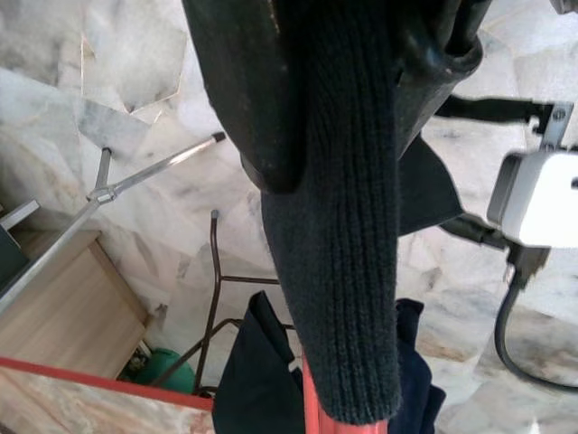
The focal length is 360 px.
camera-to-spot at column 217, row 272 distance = 1227 mm
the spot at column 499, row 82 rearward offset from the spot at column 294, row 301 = 728 mm
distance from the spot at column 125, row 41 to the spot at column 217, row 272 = 736 mm
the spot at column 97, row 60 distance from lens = 1025 mm
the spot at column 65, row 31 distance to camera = 999 mm
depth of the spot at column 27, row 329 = 1188 mm
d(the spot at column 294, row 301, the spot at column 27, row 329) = 1450 mm
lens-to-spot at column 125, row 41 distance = 968 mm
